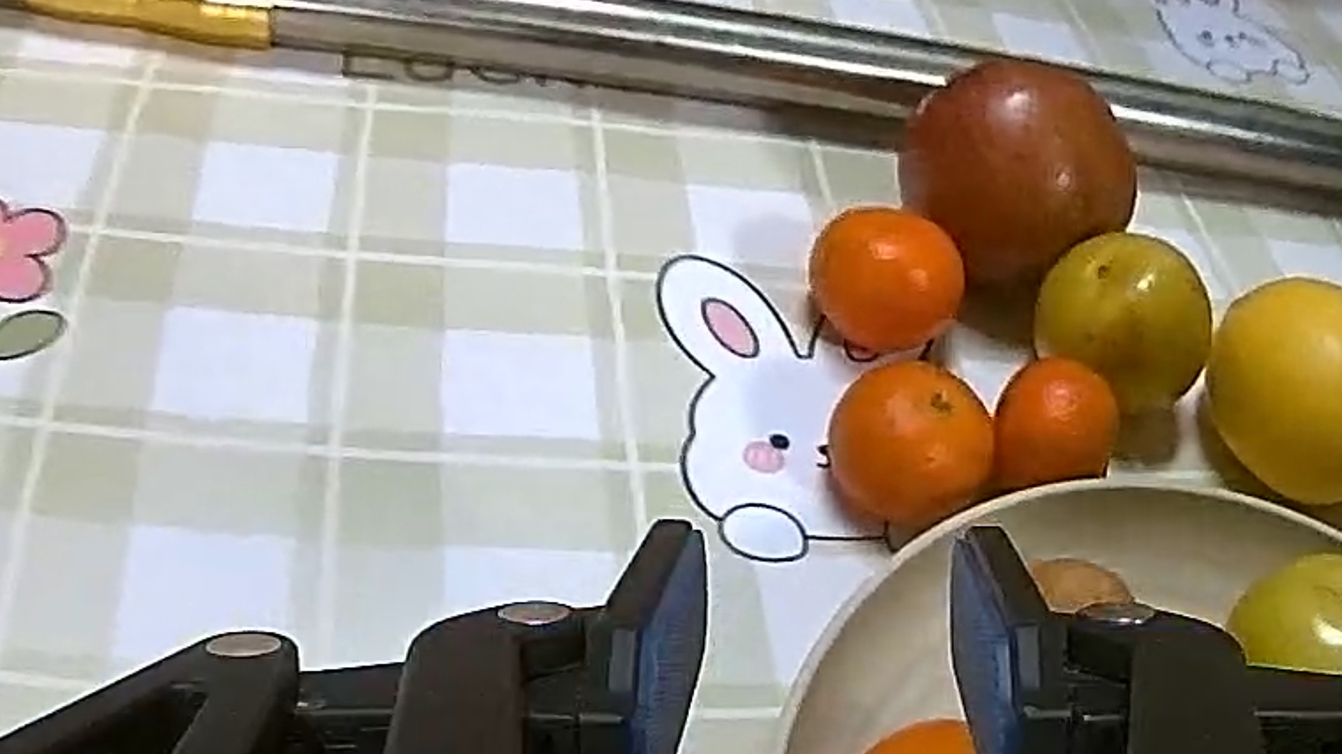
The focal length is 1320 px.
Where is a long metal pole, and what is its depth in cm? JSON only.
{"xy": [525, 11], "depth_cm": 36.4}
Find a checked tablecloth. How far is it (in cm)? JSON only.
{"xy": [226, 320], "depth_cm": 27.9}
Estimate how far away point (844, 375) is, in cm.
32.3
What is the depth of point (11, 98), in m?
0.308
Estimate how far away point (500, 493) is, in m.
0.268
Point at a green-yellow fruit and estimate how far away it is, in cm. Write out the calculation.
Location: (1120, 315)
Endpoints: (1059, 259), (1196, 382)
Size in the image = √((1196 − 1059)² + (382 − 259)²) = 184 px
Actual size ≈ 4.6 cm
Depth = focal length × actual size ÷ size in the image = 1320 × 4.6 ÷ 184 = 33.0 cm
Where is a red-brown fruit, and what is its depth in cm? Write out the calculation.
Location: (1019, 173)
Endpoints: (931, 219), (1109, 108)
Size in the image = √((1109 − 931)² + (219 − 108)²) = 210 px
Actual size ≈ 5.7 cm
Depth = focal length × actual size ÷ size in the image = 1320 × 5.7 ÷ 210 = 35.8 cm
